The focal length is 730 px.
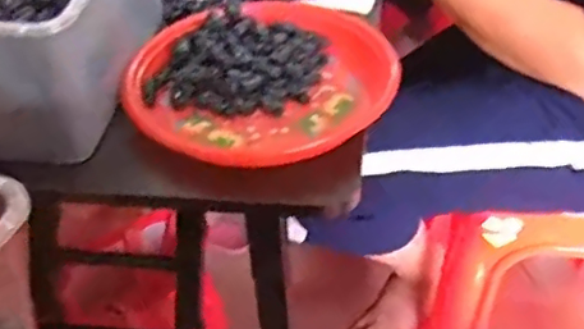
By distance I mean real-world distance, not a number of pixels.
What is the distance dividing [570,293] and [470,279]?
72.9 centimetres

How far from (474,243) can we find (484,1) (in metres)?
0.40

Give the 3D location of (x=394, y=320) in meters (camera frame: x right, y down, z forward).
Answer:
(0.177, 0.270, 1.245)

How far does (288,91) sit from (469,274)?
547 millimetres

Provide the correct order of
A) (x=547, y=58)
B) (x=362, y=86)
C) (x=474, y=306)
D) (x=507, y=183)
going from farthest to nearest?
(x=474, y=306)
(x=507, y=183)
(x=547, y=58)
(x=362, y=86)

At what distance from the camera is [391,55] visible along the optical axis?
685mm

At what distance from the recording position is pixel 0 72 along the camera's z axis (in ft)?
1.79

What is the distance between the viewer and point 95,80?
59.5cm

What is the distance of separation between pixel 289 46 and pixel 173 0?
19.0 centimetres

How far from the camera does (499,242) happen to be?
39.05 inches

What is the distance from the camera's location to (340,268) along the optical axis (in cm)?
125.2

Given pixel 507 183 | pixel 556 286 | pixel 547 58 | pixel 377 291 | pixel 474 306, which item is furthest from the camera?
pixel 556 286

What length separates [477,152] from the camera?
0.87m

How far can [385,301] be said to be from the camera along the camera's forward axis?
124.4 cm

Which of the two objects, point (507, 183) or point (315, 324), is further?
point (315, 324)

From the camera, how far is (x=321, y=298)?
126.0cm

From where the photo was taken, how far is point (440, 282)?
1176 mm

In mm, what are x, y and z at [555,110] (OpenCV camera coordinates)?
(318, -64, 884)

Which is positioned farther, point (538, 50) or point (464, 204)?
point (464, 204)

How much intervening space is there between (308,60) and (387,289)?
64.7 centimetres

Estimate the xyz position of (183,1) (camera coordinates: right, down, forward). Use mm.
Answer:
(-121, -181, 823)

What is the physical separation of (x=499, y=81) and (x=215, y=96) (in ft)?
1.32

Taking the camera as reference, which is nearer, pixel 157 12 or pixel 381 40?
pixel 381 40
